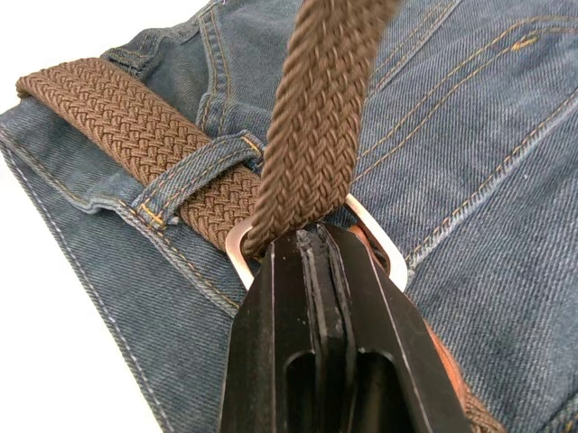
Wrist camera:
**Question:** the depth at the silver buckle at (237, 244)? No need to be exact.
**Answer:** 10 centimeters

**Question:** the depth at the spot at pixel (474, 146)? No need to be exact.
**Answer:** 13 centimeters

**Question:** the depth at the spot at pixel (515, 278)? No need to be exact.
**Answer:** 10 centimeters

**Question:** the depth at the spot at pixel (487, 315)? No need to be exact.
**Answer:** 9 centimeters

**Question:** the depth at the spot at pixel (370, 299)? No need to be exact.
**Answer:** 6 centimeters

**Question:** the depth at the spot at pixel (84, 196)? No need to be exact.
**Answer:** 13 centimeters

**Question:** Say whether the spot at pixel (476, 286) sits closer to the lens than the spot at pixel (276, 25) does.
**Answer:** Yep

